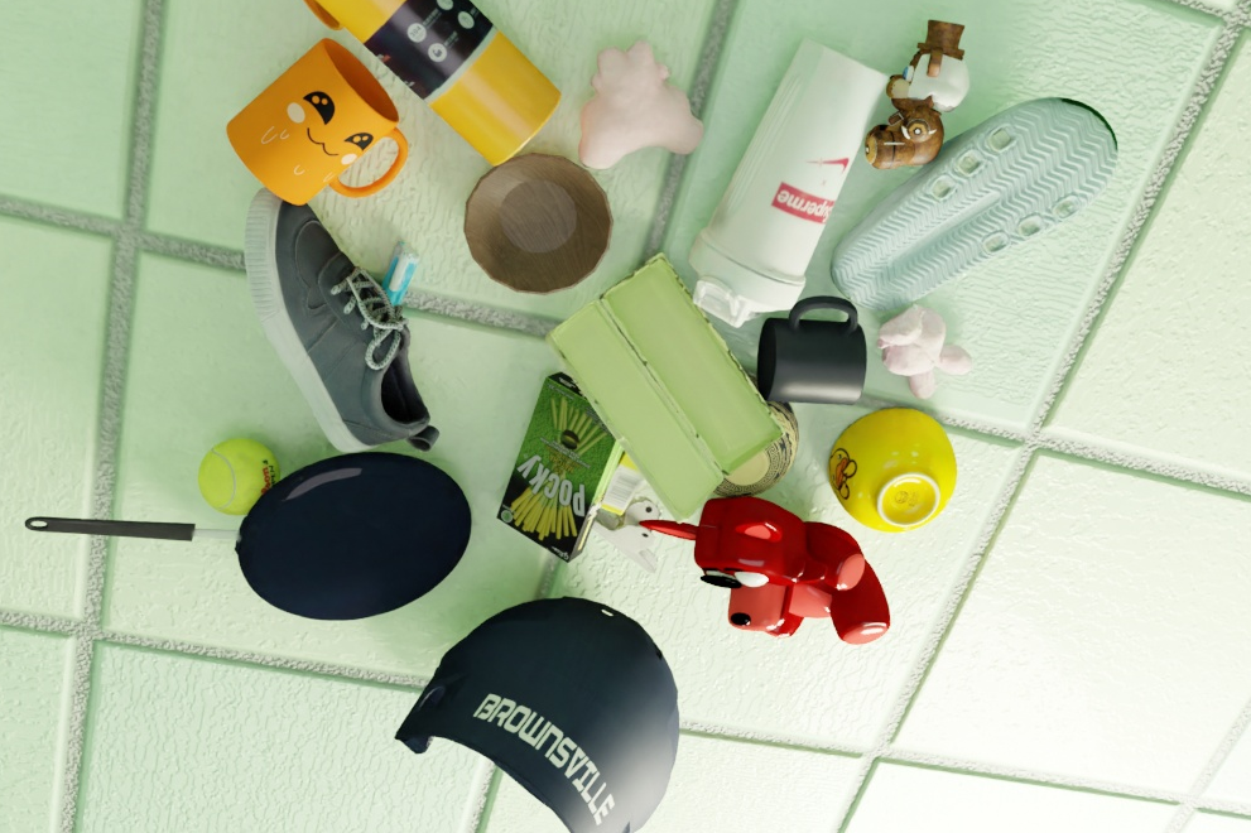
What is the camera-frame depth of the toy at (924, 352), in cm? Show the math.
Opposite edges: (882, 325), (932, 395)
Actual size parallel to the image plane ≈ 7.5 cm
Size in the image = √((932 − 882)² + (395 − 325)²) = 86 px
Focal length ≈ 1160 px
Distance from the camera = focal length × actual size / size in the image = 1160 × 7.5 / 86 = 101.2 cm
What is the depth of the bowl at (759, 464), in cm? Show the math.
Opposite edges: (784, 403), (727, 497)
Actual size parallel to the image plane ≈ 9.7 cm
Size in the image = √((784 − 727)² + (497 − 403)²) = 110 px
Distance from the camera = focal length × actual size / size in the image = 1160 × 9.7 / 110 = 102.3 cm
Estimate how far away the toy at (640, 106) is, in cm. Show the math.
Opposite edges: (612, 47), (611, 167)
Actual size parallel to the image plane ≈ 9.1 cm
Size in the image = √((612 − 611)² + (167 − 47)²) = 120 px
Distance from the camera = focal length × actual size / size in the image = 1160 × 9.1 / 120 = 88.0 cm
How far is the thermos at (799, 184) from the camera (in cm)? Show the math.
Opposite edges: (852, 59), (721, 320)
Actual size parallel to the image plane ≈ 22.7 cm
Size in the image = √((852 − 721)² + (320 − 59)²) = 292 px
Distance from the camera = focal length × actual size / size in the image = 1160 × 22.7 / 292 = 90.2 cm
